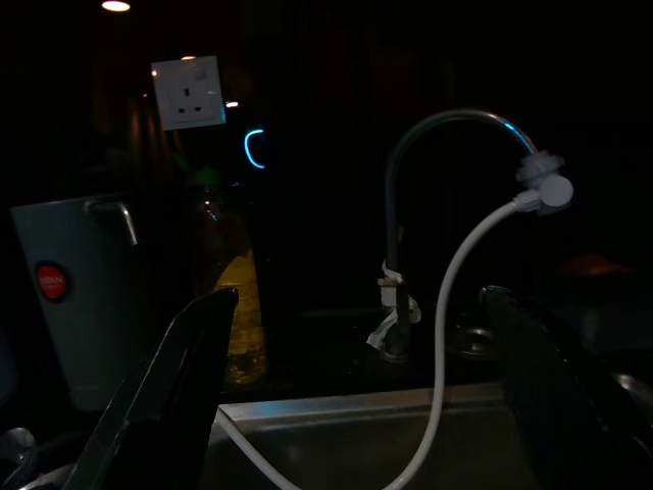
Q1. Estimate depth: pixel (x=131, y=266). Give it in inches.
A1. 17.7

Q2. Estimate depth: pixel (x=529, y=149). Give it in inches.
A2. 15.5

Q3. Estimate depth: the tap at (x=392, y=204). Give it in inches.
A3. 18.5

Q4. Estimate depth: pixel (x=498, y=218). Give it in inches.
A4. 15.2

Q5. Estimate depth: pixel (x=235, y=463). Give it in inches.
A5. 17.3

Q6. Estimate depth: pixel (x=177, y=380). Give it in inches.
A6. 2.7

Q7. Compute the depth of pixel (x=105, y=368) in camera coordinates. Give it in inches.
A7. 17.7

